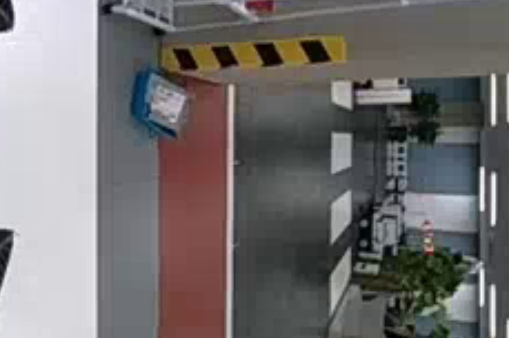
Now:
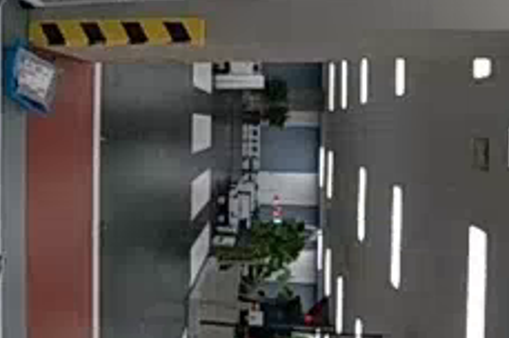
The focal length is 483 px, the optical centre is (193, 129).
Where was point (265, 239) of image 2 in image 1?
[415, 269]
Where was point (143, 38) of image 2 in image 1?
[277, 60]
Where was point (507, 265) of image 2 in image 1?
out of view
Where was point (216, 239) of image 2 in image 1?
[358, 265]
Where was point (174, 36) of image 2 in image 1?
[311, 56]
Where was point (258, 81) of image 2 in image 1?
[404, 95]
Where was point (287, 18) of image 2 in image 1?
[446, 29]
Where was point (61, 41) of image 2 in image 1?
[193, 65]
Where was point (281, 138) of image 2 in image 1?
[431, 156]
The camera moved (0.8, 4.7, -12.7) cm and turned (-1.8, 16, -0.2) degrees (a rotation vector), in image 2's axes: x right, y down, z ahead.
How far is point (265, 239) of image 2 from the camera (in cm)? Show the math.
In image 1: (415, 269)
Lens distortion: small
With the camera's turn undone = (415, 269) rotated by (1.8, -16, 0.2) degrees = (265, 243)
Shift in y = 243 - 239 = 4 px, too small to triangulate
Depth by eye ≈ 937.0 cm
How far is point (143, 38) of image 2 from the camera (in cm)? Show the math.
In image 1: (277, 60)
Lens distortion: small
With the camera's turn undone = (277, 60) rotated by (1.8, -16, 0.2) degrees = (141, 45)
Shift in y = 45 - 38 = 7 px, too small to triangulate
Depth by eye ≈ 209.6 cm
